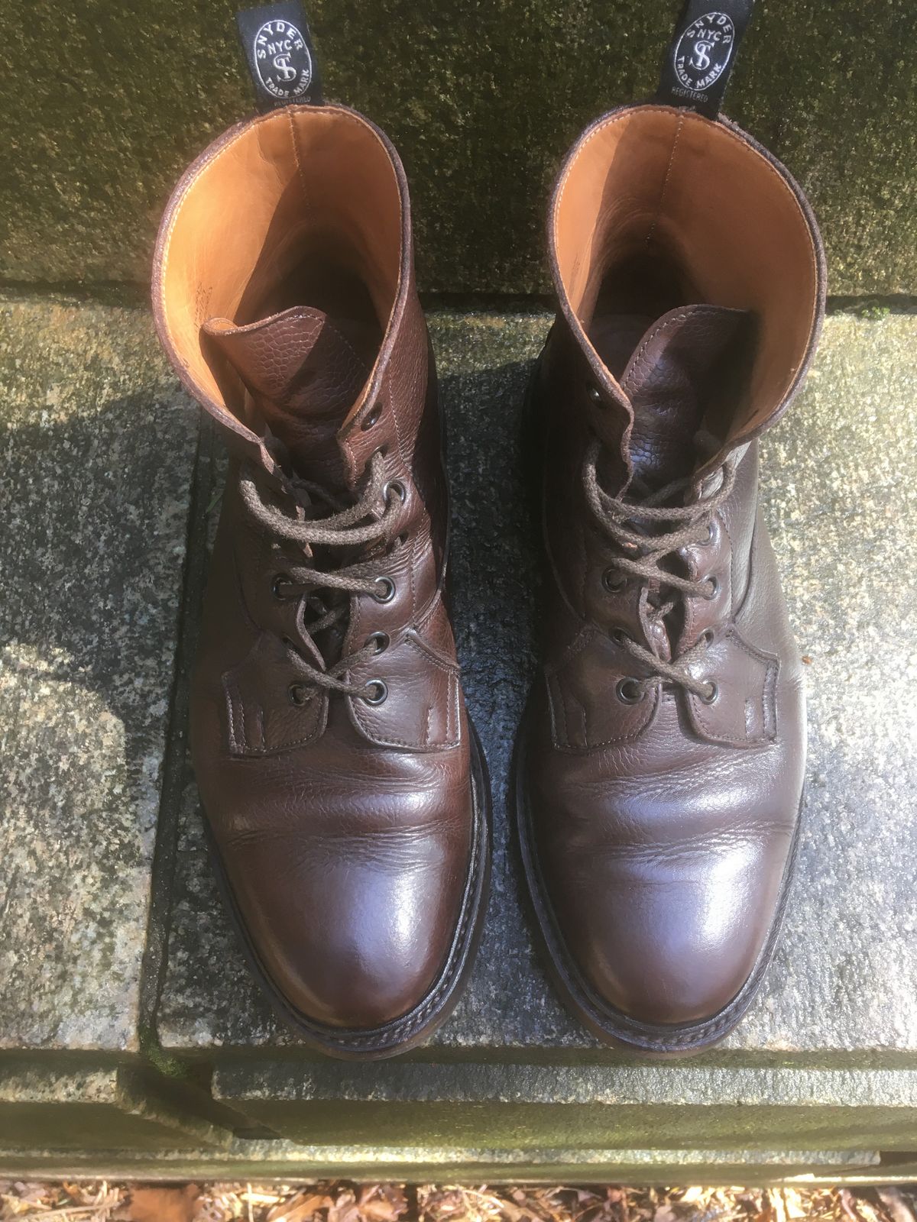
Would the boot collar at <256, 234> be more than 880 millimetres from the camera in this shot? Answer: nope
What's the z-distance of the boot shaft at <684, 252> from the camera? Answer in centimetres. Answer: Measured from the camera, the boot shaft at <684, 252> is 36.5 centimetres away.
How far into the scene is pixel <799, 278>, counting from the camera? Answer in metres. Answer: Pixel <799, 278> appears at a camera distance of 0.323 metres.
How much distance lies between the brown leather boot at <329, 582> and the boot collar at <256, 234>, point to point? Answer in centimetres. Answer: The direct distance between the brown leather boot at <329, 582> and the boot collar at <256, 234> works out to 11.3 centimetres.
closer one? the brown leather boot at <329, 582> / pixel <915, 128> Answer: Looking at the brown leather boot at <329, 582> and pixel <915, 128>, what sits nearer the lens is the brown leather boot at <329, 582>.
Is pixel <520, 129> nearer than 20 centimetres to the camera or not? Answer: nope
